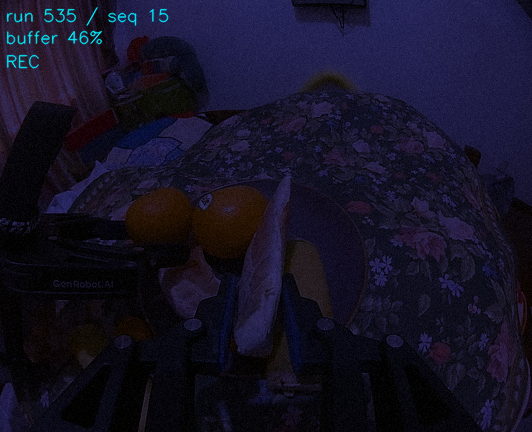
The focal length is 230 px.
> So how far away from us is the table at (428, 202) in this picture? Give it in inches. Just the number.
9.6
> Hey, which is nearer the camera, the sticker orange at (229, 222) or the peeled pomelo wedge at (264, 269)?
peeled pomelo wedge
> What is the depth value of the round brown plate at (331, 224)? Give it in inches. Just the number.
7.8
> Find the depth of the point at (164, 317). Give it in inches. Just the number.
6.1
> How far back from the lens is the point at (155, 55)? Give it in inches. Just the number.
46.9
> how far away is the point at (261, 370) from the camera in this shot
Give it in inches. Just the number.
4.6
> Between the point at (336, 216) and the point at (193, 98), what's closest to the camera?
point at (336, 216)
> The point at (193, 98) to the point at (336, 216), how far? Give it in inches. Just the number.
66.9
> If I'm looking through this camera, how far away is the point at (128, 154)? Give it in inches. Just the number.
30.8
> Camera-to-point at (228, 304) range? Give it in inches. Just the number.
3.5
